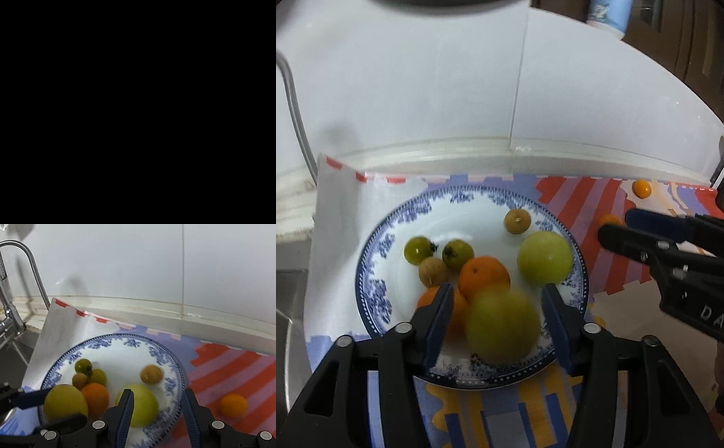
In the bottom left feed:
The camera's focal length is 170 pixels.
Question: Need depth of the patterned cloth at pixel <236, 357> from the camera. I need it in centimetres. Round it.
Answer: That's 23 cm.

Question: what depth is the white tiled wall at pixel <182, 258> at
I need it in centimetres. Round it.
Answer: Roughly 21 cm from the viewpoint.

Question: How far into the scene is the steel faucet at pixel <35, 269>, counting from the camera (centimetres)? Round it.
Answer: Around 23 cm.

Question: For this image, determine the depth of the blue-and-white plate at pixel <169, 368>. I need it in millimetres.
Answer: Around 228 mm.

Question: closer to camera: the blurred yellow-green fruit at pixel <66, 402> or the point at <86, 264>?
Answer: The closer one is the blurred yellow-green fruit at pixel <66, 402>.

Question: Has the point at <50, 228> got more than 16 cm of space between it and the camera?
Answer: Yes.

